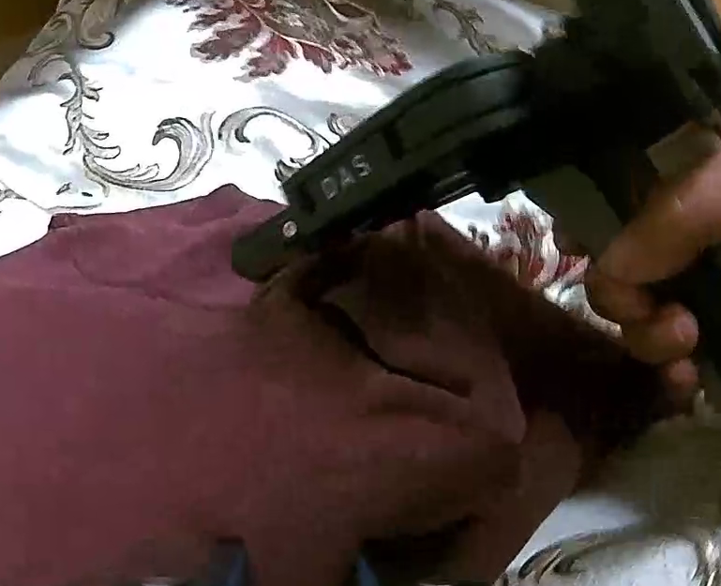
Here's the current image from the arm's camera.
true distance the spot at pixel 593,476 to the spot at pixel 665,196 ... 11.2 centimetres
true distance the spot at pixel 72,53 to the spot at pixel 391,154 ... 38.2 centimetres
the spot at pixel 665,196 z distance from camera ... 17.0 centimetres
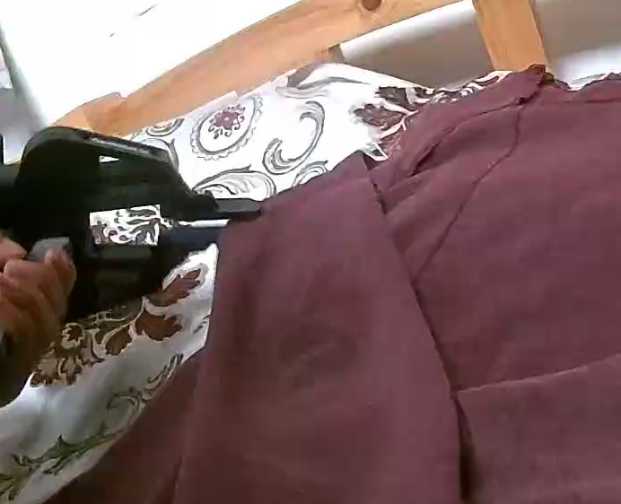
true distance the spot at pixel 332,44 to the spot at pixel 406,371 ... 44.4 centimetres
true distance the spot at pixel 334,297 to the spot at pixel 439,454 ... 10.3 centimetres
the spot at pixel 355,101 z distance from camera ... 56.2 centimetres
